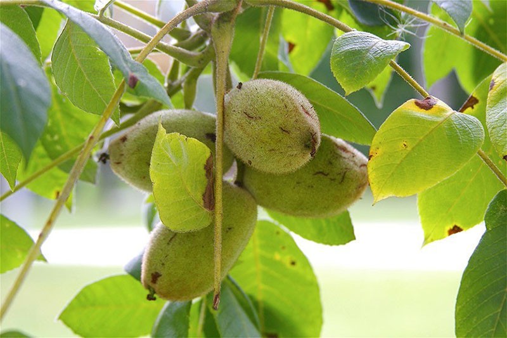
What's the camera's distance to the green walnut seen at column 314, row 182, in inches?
17.6 inches
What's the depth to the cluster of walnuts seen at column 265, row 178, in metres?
0.451 metres
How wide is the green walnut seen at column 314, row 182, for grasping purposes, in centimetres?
3.7 centimetres
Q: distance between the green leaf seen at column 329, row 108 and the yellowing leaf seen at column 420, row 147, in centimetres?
6.2 centimetres
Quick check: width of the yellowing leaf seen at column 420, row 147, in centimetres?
3.3 centimetres
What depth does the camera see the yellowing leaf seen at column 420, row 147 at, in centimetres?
38.8 centimetres
